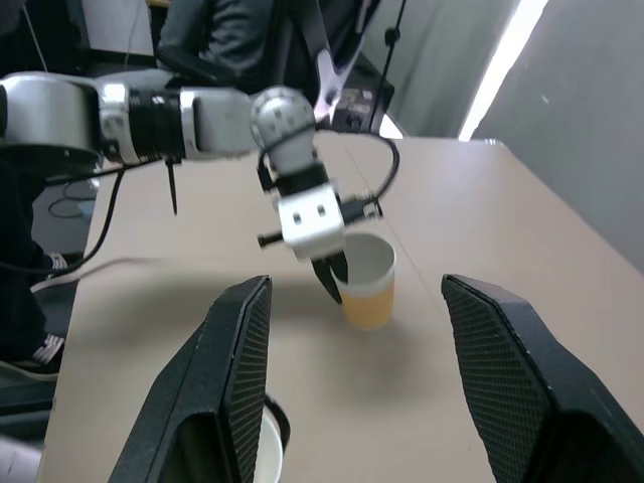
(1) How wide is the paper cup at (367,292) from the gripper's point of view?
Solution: 6 cm
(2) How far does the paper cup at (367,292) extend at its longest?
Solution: 10 cm
